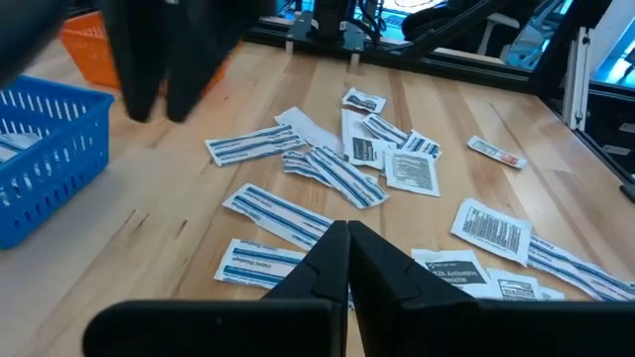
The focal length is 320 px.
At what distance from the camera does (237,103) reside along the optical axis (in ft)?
1.181

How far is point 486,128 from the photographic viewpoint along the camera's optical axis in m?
0.401

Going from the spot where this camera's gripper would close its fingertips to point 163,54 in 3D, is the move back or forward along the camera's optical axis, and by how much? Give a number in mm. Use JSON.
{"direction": "forward", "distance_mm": 23}

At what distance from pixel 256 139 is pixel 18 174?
0.174m

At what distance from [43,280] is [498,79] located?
0.597 meters

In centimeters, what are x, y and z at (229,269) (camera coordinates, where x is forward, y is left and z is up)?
(19.6, 5.5, -5.4)

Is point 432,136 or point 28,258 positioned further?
point 432,136

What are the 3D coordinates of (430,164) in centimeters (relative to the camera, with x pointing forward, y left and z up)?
(31.2, -10.7, 1.7)

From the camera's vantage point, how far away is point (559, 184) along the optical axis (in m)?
0.324

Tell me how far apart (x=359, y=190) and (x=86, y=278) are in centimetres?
19.3

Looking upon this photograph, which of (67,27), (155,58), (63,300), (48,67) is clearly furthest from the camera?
(48,67)

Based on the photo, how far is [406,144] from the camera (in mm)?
332

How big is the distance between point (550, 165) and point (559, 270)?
0.168 meters

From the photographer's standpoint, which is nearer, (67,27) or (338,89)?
(67,27)

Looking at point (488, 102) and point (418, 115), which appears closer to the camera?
point (418, 115)

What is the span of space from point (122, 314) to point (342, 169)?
10.11 inches

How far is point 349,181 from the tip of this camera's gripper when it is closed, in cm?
16.7

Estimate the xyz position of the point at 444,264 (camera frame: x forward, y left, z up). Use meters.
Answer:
(0.220, -0.085, -0.057)

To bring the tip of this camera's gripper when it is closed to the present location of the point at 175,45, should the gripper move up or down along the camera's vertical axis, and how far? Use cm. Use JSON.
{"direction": "up", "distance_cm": 7.7}

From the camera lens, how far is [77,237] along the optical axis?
0.198 meters

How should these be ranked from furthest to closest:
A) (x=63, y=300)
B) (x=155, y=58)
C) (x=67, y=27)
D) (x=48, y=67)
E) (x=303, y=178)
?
(x=48, y=67), (x=67, y=27), (x=303, y=178), (x=63, y=300), (x=155, y=58)

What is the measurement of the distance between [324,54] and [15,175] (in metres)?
0.435

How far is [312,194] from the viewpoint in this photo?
0.260 m

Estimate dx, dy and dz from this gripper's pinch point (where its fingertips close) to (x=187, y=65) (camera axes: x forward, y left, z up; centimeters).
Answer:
(2.9, 6.8, 6.9)

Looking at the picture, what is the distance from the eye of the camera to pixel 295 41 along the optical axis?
0.499 meters

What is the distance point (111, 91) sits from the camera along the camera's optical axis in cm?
34.2

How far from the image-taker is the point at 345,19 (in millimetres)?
505
